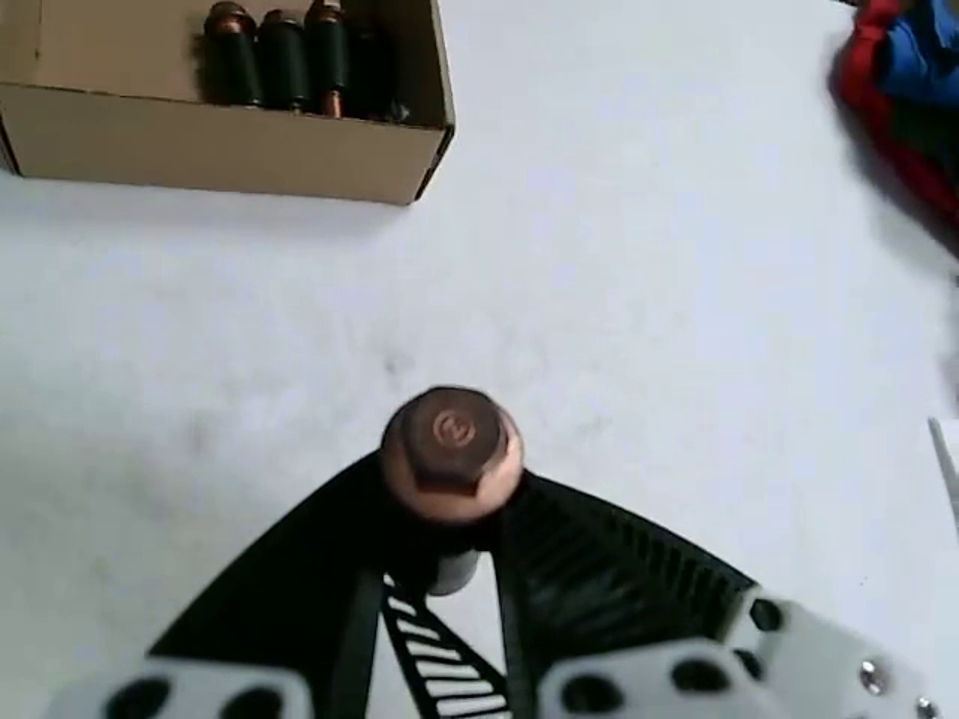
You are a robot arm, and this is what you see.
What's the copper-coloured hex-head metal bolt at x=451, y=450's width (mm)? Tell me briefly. Close to 23 millimetres.
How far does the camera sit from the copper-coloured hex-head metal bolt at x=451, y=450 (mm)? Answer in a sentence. The copper-coloured hex-head metal bolt at x=451, y=450 sits about 111 millimetres away.
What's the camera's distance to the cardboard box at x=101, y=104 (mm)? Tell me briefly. 218 millimetres.
